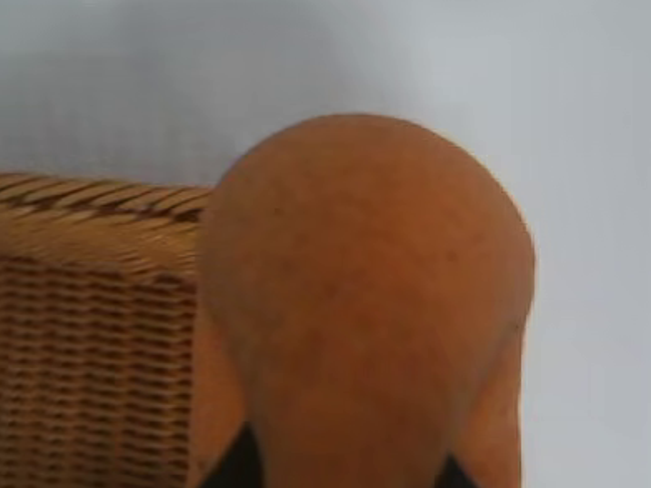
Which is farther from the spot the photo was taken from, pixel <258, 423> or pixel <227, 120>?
Of pixel <258, 423> and pixel <227, 120>, the one with the larger depth is pixel <227, 120>.
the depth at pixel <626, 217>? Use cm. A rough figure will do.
Measured from the camera, pixel <626, 217> is 29cm away.
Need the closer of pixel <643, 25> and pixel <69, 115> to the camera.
Weighing pixel <643, 25> against pixel <69, 115> for camera distance, the nearer is pixel <643, 25>.
